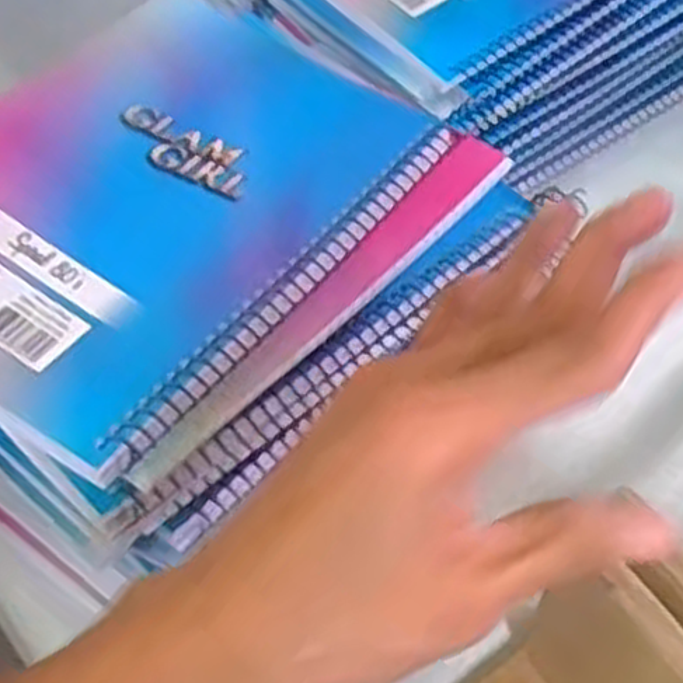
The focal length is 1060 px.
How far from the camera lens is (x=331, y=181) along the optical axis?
1.323 ft

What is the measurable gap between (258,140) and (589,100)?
0.661 feet

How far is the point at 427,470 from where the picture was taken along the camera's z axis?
0.24 metres

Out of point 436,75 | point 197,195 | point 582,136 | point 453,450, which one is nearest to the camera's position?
point 453,450

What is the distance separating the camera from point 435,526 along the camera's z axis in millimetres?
242

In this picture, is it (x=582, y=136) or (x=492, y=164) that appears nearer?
(x=492, y=164)

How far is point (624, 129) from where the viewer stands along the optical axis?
0.56 metres

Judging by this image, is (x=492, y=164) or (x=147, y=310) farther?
(x=492, y=164)

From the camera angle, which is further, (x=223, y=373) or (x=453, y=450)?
(x=223, y=373)

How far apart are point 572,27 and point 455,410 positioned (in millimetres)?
311

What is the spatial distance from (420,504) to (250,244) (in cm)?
17.2

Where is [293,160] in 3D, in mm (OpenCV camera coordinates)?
(-19, -70, 411)

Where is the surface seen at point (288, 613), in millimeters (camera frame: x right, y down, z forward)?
(-11, 59, 241)

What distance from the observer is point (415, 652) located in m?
0.24

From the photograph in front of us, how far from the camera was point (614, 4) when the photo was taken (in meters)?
0.50

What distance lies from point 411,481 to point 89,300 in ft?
0.56

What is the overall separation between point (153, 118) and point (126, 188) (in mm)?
37

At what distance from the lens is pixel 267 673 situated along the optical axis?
24.3cm

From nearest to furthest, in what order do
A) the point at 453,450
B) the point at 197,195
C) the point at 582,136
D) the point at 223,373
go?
the point at 453,450 < the point at 223,373 < the point at 197,195 < the point at 582,136

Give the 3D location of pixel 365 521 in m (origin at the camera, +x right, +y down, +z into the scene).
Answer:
(0.006, 0.039, 0.239)

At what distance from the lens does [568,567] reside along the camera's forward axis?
0.25 m

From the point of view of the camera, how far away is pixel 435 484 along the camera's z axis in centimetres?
24.0

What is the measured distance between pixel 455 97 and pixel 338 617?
0.927 feet
